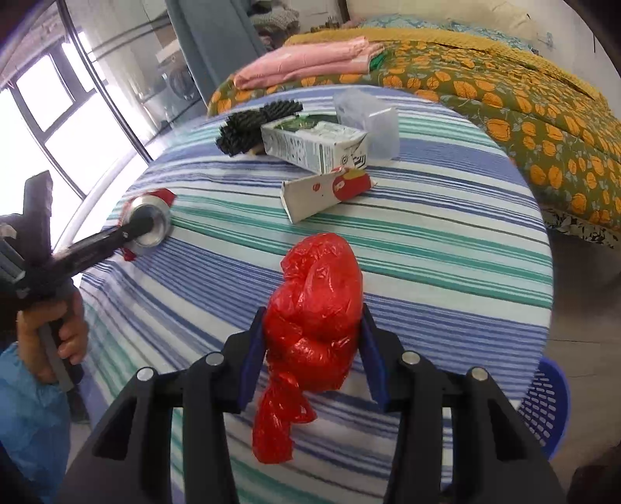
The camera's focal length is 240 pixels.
is the camera less than 10 centimeters away from point 442,88 -> No
Point 358,223 is it farther from camera than point 293,178? -> No
Estimate depth: point 267,419. (in cm) Roughly is fine. -> 9 centimeters
As seen in the photo, which lies farther from the camera: point 423,341 or point 434,205? -> Point 434,205
What's the distance to point 134,283 from the camera position (cm)? Roughly is fine. -> 22 centimeters
Could you work out the distance between point 358,223 and point 434,205 (cm)? Roughly is fine. -> 7 centimeters
